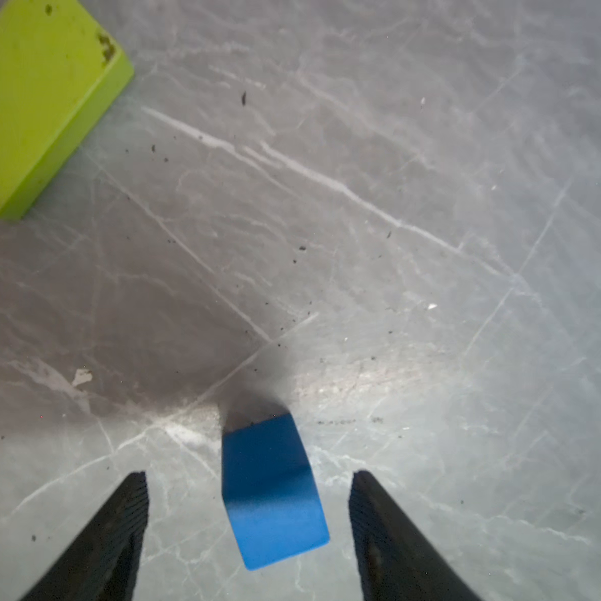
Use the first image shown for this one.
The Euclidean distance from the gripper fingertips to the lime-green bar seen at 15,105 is 12.2 cm.
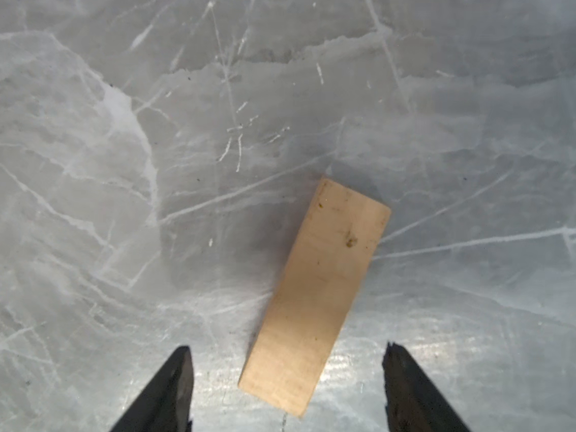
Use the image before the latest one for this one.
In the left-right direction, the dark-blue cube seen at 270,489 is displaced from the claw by 0.7 cm to the right.
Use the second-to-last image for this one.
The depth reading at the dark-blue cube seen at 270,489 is 10.9 cm.
